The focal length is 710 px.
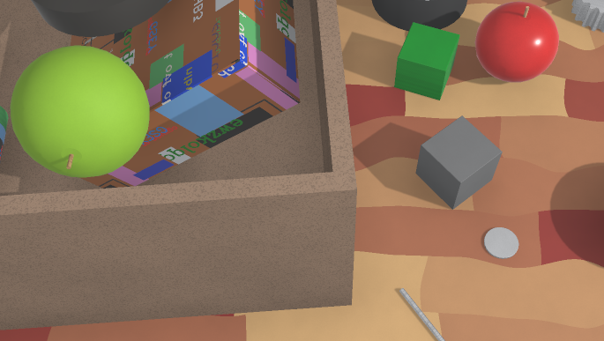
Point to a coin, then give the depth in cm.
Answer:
(501, 242), 52.7 cm

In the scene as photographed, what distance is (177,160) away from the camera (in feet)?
1.714

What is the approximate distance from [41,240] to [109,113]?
0.269 feet

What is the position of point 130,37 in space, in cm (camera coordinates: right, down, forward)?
(-12.5, -9.7, 52.2)

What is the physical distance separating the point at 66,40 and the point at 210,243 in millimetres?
329

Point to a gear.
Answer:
[603,3]

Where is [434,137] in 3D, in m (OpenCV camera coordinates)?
(0.098, -0.024, 0.530)

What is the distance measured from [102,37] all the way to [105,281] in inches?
7.97

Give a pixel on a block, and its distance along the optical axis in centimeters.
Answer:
(426, 61), 56.9 centimeters

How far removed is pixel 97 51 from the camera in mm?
431

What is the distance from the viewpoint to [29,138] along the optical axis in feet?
1.370

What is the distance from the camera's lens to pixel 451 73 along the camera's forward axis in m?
0.612

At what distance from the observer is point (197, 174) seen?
1.864 feet

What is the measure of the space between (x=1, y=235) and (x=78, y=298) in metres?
0.098

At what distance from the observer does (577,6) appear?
632 mm

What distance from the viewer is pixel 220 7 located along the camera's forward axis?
46.4cm

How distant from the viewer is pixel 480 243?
1.738ft
